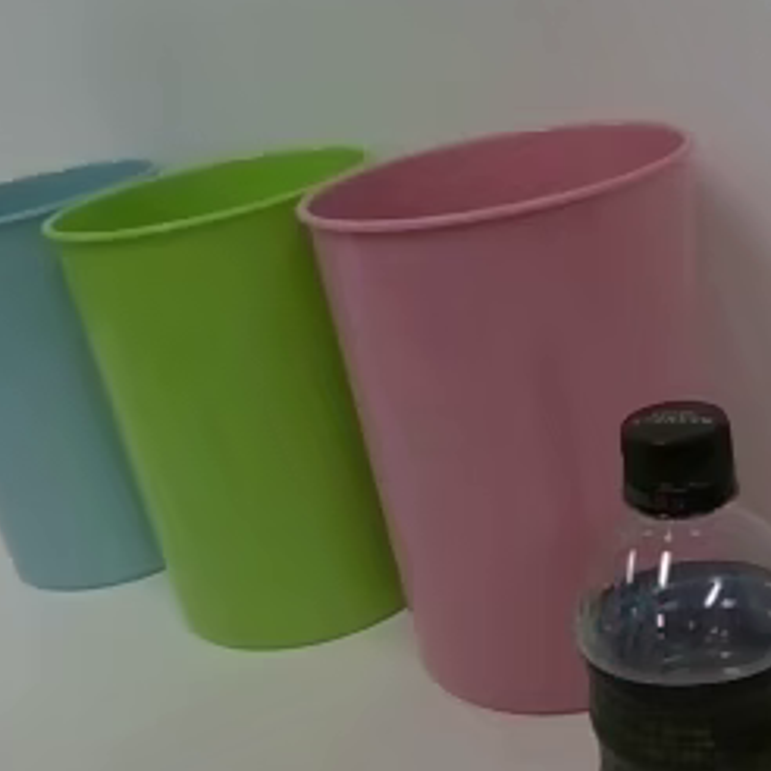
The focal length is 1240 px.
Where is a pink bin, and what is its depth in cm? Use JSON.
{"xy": [521, 409], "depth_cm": 47.4}
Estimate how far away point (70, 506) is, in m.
0.71
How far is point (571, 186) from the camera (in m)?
0.57
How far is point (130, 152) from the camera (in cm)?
77.9
